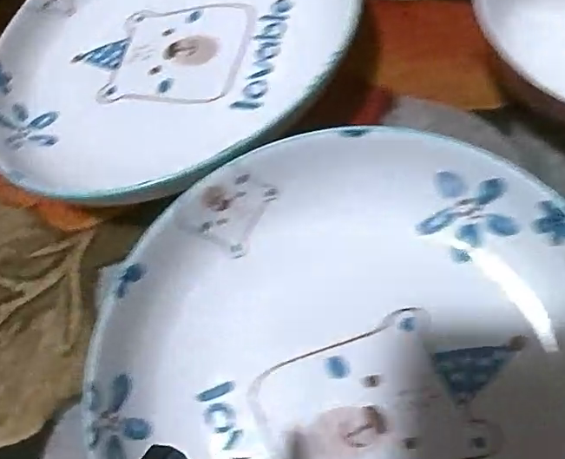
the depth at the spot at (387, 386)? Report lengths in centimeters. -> About 17.8 cm.
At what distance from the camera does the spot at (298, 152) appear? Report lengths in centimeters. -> The spot at (298, 152) sits about 19.1 cm away.
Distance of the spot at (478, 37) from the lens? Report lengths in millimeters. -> It's 245 mm away.
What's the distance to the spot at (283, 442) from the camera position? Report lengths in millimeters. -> Approximately 176 mm.
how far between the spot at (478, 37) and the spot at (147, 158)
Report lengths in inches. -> Roughly 6.6 in.
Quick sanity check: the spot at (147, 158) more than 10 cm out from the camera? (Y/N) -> Y.
